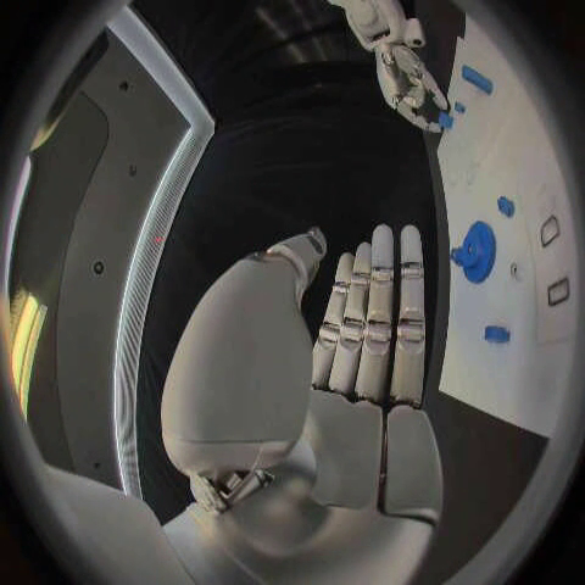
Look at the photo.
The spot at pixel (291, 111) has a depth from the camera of 37 inches.
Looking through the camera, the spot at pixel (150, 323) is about 40 inches away.
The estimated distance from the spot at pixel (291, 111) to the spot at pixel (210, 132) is 50 inches.
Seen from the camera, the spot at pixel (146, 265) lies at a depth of 44 inches.
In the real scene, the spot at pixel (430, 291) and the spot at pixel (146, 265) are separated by 71 inches, point to point.
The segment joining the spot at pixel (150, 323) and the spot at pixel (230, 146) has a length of 53 inches.
